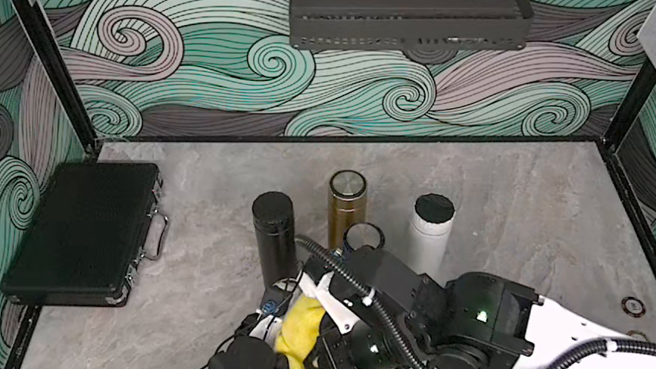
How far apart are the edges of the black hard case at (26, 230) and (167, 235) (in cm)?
24.9
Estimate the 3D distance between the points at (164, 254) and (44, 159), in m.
0.32
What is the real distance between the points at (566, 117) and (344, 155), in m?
0.51
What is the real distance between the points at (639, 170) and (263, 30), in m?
0.85
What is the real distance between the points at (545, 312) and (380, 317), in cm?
13.8
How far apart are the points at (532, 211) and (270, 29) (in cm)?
64.1
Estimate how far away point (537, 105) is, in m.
1.22
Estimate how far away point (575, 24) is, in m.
1.06
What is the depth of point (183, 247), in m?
1.06
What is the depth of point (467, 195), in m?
1.14
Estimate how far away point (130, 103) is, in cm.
121.0
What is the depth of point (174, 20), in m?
1.06
